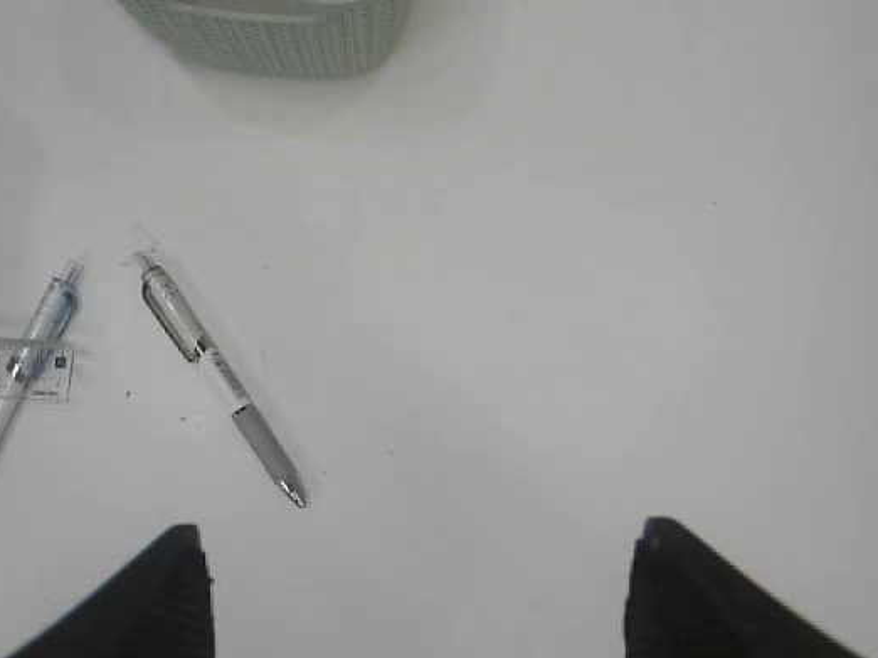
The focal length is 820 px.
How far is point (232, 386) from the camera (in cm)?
40.0
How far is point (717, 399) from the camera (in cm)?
40.6
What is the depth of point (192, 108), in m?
0.425
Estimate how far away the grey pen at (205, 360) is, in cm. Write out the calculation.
Actual size ≈ 15.1 cm
Edges: (135, 255), (303, 507)
Apparent size = √((303 − 135)² + (507 − 255)²) = 303 px
Depth = focal length × actual size ÷ apparent size = 820 × 15.1 ÷ 303 = 40.9 cm
